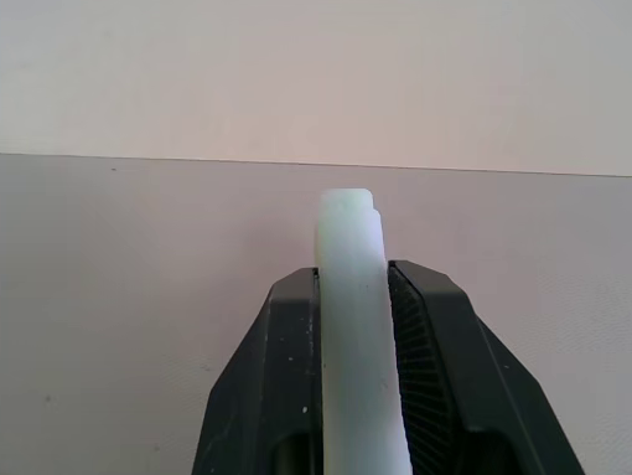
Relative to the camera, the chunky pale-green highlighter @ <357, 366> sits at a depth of 9 centimeters.
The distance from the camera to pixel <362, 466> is 8 centimeters.
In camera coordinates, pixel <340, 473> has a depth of 8 centimeters.
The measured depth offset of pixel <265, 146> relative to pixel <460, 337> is 16 centimeters.
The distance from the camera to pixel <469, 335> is 7 centimeters.
